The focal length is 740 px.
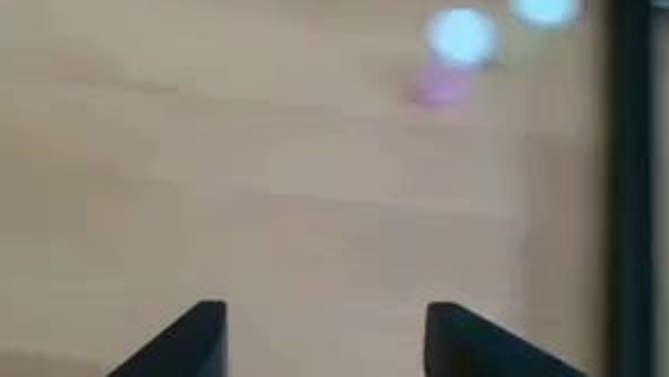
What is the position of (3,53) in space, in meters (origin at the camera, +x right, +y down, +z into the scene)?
(-0.179, -0.073, 0.386)

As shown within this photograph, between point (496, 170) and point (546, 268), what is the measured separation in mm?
56

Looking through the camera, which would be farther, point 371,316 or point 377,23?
point 377,23

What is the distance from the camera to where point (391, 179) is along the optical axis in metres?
0.39

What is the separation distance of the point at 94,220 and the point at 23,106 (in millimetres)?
74

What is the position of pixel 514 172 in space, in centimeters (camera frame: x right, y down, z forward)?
(9.3, -0.8, 39.6)

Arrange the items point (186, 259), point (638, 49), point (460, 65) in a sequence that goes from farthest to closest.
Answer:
point (638, 49) → point (186, 259) → point (460, 65)

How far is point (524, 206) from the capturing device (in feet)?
1.29

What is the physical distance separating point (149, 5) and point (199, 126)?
76 millimetres

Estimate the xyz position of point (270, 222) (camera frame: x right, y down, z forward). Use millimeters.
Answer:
(-33, 17, 377)

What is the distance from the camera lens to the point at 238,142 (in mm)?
386

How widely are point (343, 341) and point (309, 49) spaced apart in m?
0.16

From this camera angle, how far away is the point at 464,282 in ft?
1.24

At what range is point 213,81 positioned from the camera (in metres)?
0.39

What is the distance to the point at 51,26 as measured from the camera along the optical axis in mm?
392

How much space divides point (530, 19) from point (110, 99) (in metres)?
0.21

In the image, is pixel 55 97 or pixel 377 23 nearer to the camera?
pixel 55 97

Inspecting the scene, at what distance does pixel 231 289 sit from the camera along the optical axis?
1.202ft

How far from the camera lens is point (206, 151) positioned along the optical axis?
38.3 centimetres

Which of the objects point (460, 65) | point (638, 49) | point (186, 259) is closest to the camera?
point (460, 65)

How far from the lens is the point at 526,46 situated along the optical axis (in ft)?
1.36

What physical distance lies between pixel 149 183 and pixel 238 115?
59mm
